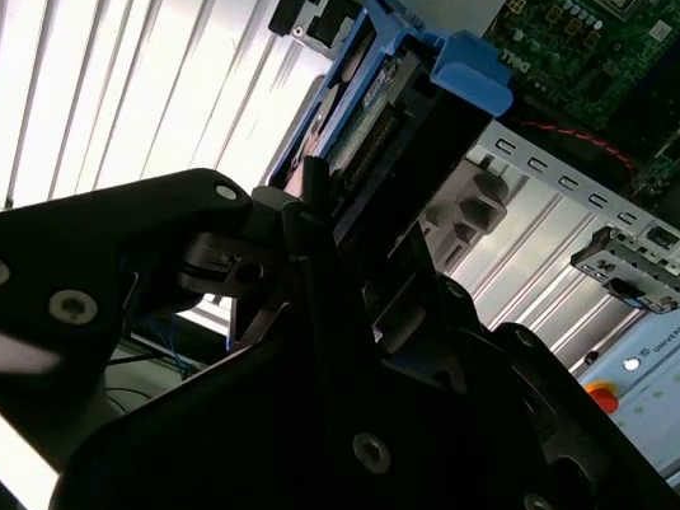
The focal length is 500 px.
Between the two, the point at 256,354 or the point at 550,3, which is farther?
the point at 550,3

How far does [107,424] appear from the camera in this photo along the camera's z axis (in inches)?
2.51

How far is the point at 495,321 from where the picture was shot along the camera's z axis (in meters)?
0.56

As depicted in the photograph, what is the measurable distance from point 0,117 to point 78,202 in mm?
478

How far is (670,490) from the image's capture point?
0.10m

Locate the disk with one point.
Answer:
(385, 99)

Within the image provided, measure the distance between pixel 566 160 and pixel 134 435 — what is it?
284 mm

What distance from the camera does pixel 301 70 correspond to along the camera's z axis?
427 mm

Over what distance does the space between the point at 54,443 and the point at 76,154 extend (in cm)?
48.1

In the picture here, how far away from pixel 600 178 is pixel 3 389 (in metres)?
0.31

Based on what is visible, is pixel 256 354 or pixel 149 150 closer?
pixel 256 354

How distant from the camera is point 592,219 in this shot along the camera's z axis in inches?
19.39

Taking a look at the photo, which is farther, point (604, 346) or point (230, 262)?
point (604, 346)

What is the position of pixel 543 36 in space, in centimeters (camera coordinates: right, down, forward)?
(15.6, -16.9, 39.2)

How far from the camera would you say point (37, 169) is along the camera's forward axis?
48.3cm

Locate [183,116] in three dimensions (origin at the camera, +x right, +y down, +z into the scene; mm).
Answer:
(-143, -127, 451)

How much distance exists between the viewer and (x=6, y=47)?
422mm

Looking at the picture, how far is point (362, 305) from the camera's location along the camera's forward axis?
97 millimetres
